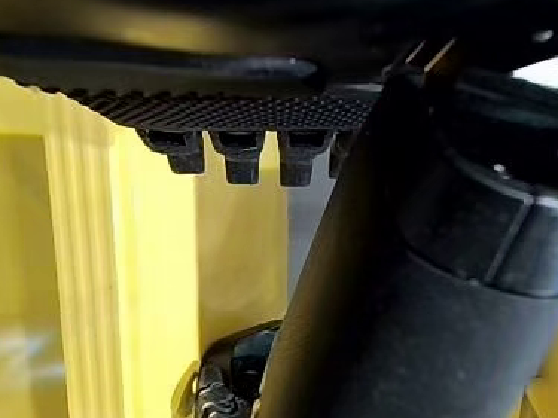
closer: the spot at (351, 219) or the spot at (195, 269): The spot at (351, 219).
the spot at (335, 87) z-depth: 7.4 cm.
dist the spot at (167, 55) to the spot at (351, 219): 3.4 cm.
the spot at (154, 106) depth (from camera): 9.2 cm.
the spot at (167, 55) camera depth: 6.2 cm.
